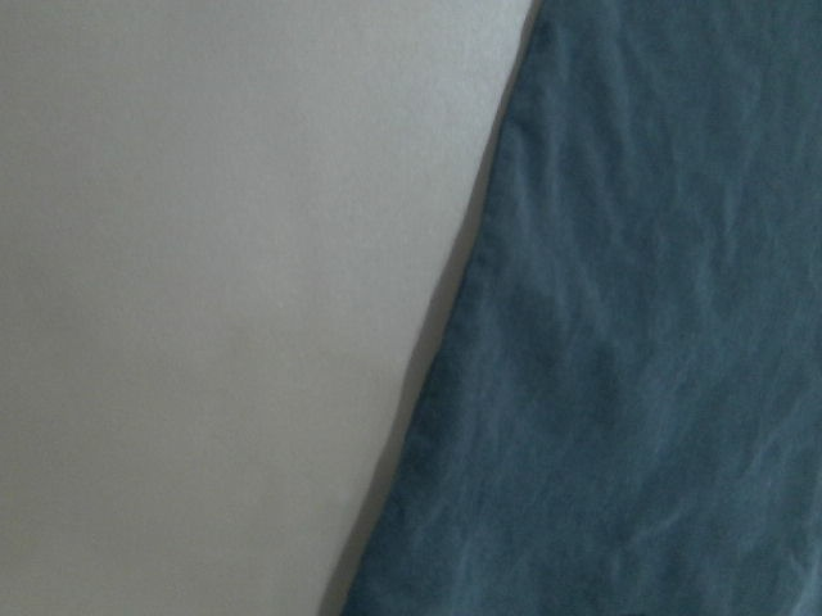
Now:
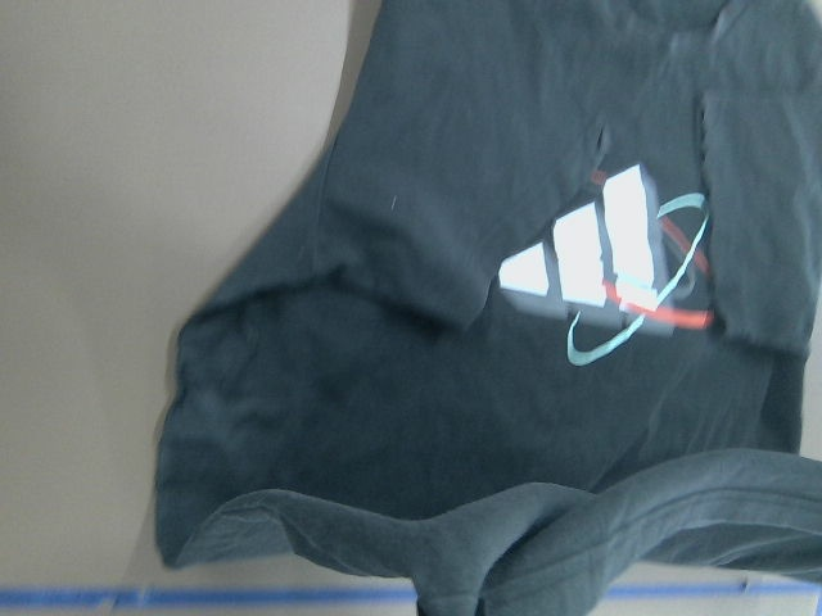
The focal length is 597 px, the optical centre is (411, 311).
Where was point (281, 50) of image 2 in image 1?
out of view
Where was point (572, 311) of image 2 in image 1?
out of view
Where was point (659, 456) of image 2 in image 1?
out of view
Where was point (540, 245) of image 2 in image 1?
out of view
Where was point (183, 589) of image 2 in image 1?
out of view
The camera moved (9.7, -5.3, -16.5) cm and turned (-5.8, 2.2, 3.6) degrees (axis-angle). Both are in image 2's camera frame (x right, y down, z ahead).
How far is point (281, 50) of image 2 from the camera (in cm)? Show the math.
In image 1: out of view, so can't triangulate
Estimated depth ≈ 32.7 cm
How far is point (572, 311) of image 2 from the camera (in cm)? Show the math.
In image 1: out of view, so can't triangulate
Estimated depth ≈ 41.3 cm
